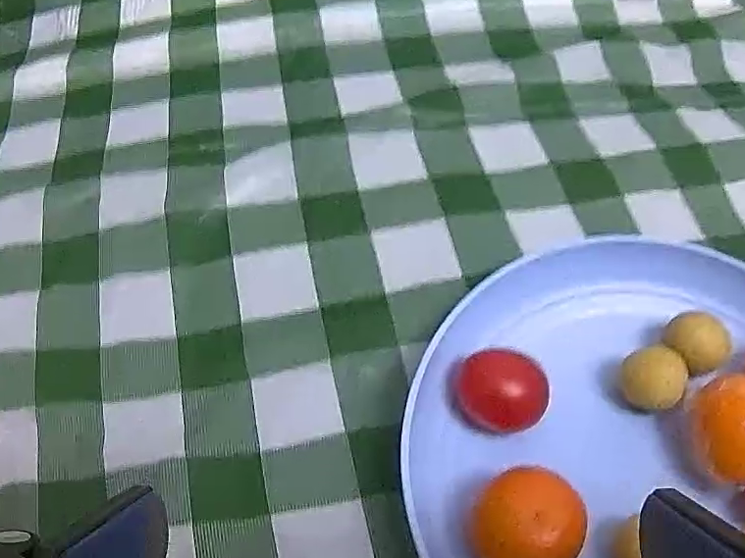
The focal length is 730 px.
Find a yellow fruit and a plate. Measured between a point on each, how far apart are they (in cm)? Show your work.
Yellow fruit: pixel (654, 378), depth ≈ 26.2 cm
Plate: pixel (583, 303), depth ≈ 29.4 cm
Difference in the image plane ≈ 3.5 cm
Depth difference = 29.4 - 26.2 = 3.2 cm
Distance = √(difference in the image plane² + depth difference²) = √(3.5² + 3.2²) = 4.7 cm
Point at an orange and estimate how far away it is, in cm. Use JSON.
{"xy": [528, 515], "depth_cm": 21.9}
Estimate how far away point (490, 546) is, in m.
0.22
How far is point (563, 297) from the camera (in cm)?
29.2
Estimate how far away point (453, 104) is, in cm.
36.7
